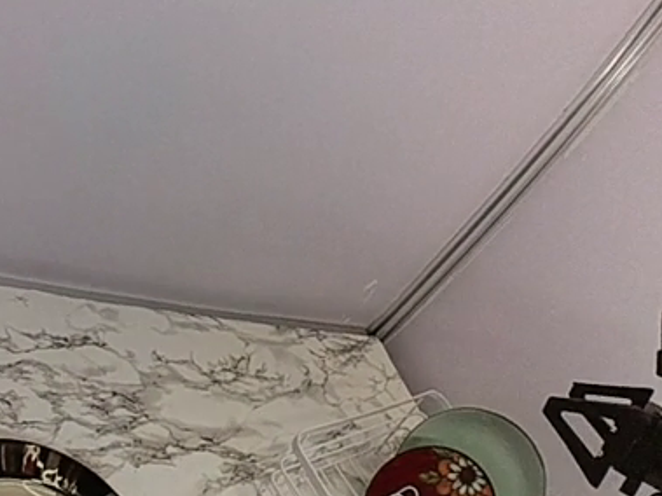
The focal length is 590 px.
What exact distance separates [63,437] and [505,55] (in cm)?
69.0

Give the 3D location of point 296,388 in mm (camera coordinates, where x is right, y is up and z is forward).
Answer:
(-46, -191, 786)

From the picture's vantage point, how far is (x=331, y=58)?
61.5 cm

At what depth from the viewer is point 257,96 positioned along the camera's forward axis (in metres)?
0.607

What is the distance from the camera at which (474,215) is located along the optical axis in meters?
0.957

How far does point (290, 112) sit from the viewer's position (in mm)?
641

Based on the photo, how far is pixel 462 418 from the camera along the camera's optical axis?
2.243ft

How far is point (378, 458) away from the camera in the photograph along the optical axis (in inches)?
30.69

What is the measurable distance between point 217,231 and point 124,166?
6.36 inches

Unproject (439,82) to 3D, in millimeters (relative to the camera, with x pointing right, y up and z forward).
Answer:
(138, 205, 712)

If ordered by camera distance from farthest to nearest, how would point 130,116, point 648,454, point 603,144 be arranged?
point 603,144, point 130,116, point 648,454

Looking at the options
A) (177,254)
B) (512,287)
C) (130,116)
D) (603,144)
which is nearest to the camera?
(130,116)

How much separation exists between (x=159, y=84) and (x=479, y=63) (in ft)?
1.335

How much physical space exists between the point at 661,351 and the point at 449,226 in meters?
0.543

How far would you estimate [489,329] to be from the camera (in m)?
0.935

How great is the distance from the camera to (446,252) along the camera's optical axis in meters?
0.985

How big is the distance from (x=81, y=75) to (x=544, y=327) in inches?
28.75

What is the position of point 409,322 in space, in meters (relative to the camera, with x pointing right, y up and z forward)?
(0.141, -0.132, 1.047)

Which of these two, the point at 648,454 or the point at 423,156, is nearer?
the point at 648,454

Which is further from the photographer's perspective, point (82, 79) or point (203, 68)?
point (203, 68)

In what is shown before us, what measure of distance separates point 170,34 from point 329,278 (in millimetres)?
477

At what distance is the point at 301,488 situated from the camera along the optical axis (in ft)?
2.136

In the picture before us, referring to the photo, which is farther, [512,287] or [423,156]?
[512,287]
